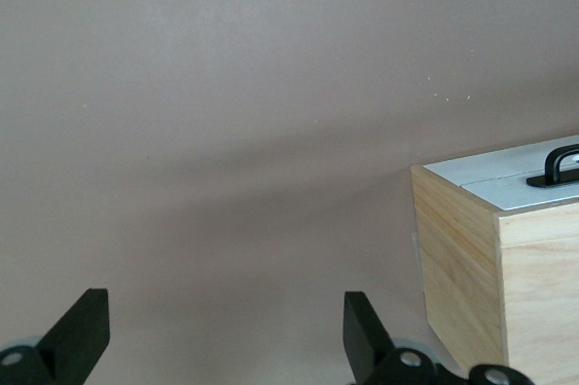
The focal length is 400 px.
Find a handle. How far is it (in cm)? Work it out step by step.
Location: (552, 179)
Endpoints: (551, 152), (556, 186)
Size in the image = √((556 - 551)² + (186 - 152)²) = 34 px
True size ≈ 3.6 cm
Distance = focal length · true size / size in the image = 400 · 3.6 / 34 = 42.4 cm
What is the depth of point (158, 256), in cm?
59.0
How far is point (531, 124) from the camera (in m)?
0.553
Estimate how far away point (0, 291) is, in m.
0.597
